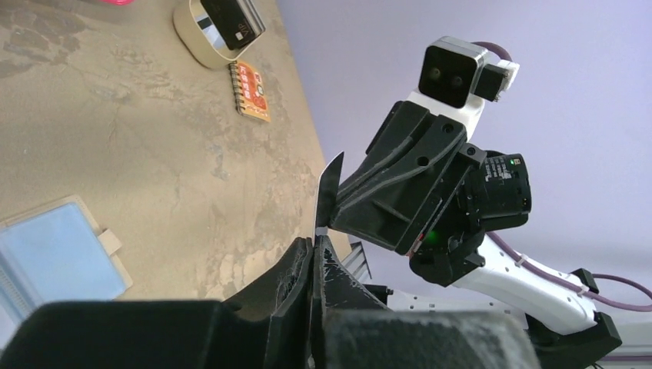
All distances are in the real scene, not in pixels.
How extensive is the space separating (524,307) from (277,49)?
2.170ft

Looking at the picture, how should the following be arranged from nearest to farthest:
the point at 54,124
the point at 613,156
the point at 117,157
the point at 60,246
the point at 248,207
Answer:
the point at 60,246 < the point at 54,124 < the point at 117,157 < the point at 248,207 < the point at 613,156

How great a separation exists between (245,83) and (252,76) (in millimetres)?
30

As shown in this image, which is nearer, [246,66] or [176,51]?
[176,51]

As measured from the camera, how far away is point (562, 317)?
15.01 inches

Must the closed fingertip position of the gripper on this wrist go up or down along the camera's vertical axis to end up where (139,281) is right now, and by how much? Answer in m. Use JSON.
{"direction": "down", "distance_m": 0.073}

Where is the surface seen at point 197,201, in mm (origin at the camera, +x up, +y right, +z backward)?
(-17, -176, -434)

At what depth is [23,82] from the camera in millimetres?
295

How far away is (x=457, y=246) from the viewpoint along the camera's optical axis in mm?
330

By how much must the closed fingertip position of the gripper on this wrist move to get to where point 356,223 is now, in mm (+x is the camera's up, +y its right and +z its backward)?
(3, 23, -53)

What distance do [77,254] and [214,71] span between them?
0.347 meters

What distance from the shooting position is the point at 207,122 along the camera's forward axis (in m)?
0.484

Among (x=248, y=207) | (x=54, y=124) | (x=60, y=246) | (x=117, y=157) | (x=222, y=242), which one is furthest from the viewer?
(x=248, y=207)

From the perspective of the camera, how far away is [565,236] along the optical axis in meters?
0.634

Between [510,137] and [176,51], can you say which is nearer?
[176,51]

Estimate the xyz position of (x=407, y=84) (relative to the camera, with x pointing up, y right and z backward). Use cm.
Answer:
(22.1, 16.4, -70.3)

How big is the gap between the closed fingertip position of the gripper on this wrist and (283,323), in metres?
0.093

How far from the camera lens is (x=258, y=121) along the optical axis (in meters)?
0.600

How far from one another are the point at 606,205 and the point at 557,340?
33.7 cm

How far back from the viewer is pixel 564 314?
37.9 cm

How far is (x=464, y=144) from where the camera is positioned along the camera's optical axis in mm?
235

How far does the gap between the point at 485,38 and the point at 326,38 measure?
34.2 cm

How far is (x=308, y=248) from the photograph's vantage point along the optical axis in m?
0.124

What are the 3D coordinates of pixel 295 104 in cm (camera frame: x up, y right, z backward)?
(18.8, -8.0, -74.2)

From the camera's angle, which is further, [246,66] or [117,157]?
[246,66]

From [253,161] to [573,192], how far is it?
0.592 m

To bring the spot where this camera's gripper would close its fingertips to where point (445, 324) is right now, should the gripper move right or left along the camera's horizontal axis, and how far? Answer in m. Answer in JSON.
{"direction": "right", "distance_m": 0.019}
